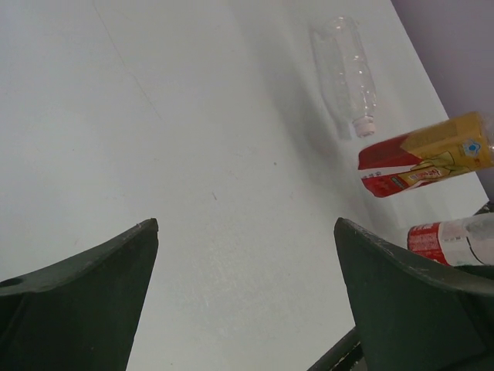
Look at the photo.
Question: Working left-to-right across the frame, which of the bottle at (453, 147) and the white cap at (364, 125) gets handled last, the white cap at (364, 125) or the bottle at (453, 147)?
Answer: the bottle

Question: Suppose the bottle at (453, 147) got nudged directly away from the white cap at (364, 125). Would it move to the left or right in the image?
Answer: right

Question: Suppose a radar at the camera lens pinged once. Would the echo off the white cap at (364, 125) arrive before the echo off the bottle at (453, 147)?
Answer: no

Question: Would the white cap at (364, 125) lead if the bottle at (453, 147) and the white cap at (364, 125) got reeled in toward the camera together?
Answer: no

